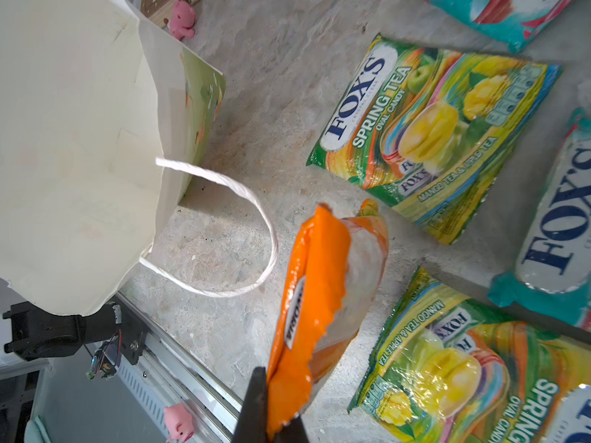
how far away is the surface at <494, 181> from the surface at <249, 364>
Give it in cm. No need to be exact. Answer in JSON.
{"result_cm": 31}
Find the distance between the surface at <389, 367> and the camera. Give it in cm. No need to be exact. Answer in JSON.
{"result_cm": 21}
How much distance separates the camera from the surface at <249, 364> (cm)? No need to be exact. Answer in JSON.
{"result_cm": 30}
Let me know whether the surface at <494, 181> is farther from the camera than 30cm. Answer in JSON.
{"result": false}
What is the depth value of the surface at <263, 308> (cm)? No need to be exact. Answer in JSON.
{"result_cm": 30}
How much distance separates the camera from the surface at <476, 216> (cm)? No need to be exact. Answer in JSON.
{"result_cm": 22}
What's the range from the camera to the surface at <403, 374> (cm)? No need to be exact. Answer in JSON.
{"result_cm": 20}
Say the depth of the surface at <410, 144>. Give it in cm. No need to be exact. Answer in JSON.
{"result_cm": 23}
